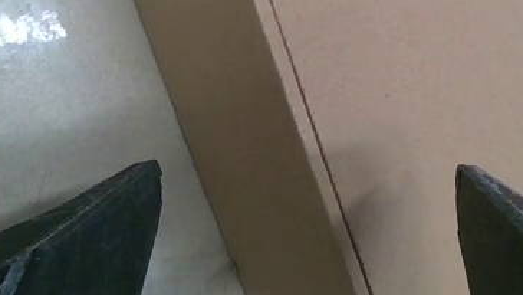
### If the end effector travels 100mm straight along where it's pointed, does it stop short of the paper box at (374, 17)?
No

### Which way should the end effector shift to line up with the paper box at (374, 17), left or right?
right

